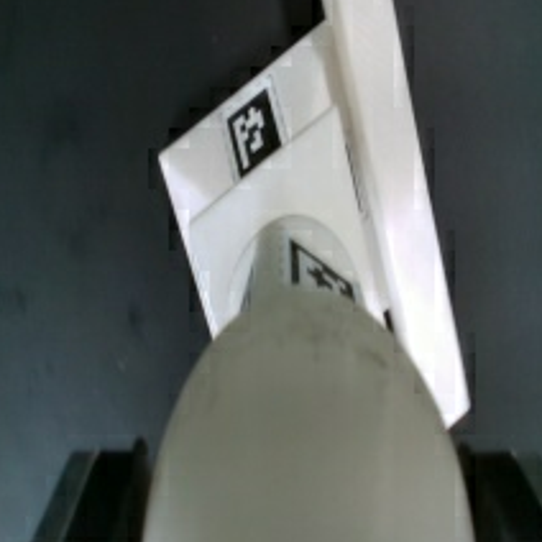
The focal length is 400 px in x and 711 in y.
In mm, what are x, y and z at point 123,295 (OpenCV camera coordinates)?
(-73, 7, 202)

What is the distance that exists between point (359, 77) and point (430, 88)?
0.177ft

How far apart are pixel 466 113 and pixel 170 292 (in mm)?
156

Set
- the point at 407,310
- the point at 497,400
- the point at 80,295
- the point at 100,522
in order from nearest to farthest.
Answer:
1. the point at 100,522
2. the point at 407,310
3. the point at 80,295
4. the point at 497,400

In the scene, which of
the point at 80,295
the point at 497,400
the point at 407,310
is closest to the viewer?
the point at 407,310

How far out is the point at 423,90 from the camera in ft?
0.644

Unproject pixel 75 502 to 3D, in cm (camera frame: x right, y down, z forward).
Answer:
(-4.0, 2.6, 8.3)

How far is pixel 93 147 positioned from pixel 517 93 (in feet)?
0.678

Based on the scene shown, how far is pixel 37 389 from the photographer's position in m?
0.207

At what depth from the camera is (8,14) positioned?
18.1 centimetres

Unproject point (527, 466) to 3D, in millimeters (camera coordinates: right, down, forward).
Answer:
(55, 24, 86)

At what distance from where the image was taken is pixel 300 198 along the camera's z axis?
141 mm

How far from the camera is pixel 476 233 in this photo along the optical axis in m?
0.209

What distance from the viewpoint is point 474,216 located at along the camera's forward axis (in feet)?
0.679

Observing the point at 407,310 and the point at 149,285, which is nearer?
the point at 407,310

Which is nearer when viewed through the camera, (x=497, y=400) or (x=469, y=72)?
(x=469, y=72)

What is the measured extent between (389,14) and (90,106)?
0.134 m

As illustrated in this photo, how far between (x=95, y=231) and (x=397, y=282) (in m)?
0.143

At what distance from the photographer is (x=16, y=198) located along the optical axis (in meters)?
0.193

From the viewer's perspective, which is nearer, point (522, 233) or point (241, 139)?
point (241, 139)

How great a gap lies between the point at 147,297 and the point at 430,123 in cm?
14.9

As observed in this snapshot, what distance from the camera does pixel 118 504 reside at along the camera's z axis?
8.3 cm

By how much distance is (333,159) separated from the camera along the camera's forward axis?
0.460 feet
